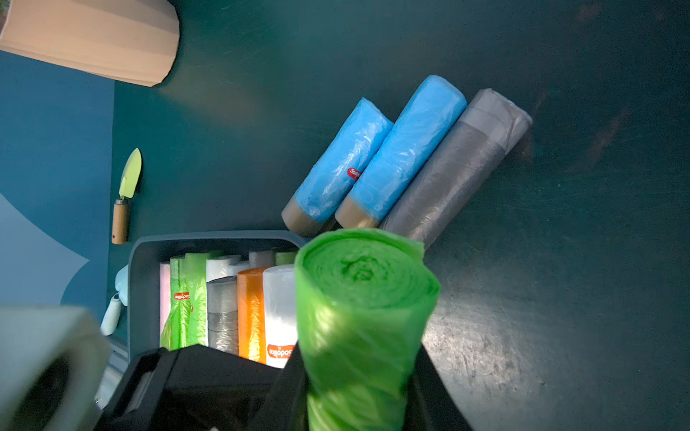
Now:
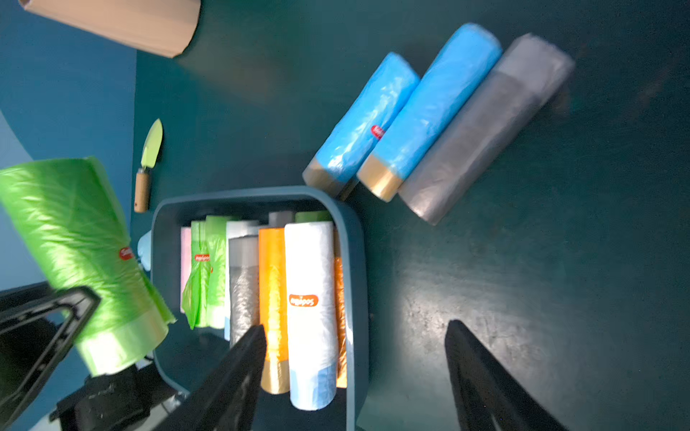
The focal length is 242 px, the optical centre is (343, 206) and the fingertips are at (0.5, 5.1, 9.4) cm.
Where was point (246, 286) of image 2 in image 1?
[225, 332]
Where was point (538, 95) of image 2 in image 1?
[502, 146]
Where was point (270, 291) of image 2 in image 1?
[249, 339]
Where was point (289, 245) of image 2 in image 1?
[267, 293]
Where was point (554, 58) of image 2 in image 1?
[514, 112]
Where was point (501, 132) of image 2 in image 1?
[469, 180]
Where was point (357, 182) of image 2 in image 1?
[335, 222]
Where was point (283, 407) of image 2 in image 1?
out of view
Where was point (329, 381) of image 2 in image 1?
out of view
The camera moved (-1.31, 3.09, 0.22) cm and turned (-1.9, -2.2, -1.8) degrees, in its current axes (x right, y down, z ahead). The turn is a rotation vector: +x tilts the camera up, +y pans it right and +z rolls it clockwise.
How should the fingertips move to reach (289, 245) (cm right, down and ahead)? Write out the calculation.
In image 1: (267, 293)
Lens distortion: small, but non-square pixels can throw off triangulation
Estimated depth ≈ 22.3 cm
Right of the camera ≈ -5.0 cm
Down from the camera ≈ 3.4 cm
From the fingertips = (right, down, depth) − fingertips = (-5.0, 3.4, 22.3) − (0.5, 5.1, 9.4) = (-5.5, -1.7, 12.9) cm
Between the fingers? no
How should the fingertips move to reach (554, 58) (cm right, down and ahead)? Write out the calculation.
In image 1: (514, 112)
Lens distortion: small
With the camera's turn undone = (514, 112) rotated by (1.9, 2.2, 1.8) degrees = (534, 106)
Shift in y = 106 − 58 = 48 px
Pixels from centre = 106 − 206 = -100 px
Depth = (focal length × move down − pixels from centre × move ahead) ÷ shift = (242 × 3.09 − (-100) × 0.22) ÷ 48 = (747.78 − (-22)) ÷ 48 = 769.78 ÷ 48 = 16.0 cm
Right of the camera ≈ 14.0 cm
Down from the camera ≈ -9.1 cm
From the fingertips = (right, down, depth) − fingertips = (14.0, -9.1, 16.0) − (0.5, 5.1, 9.4) = (13.5, -14.2, 6.6) cm
Between the fingers? no
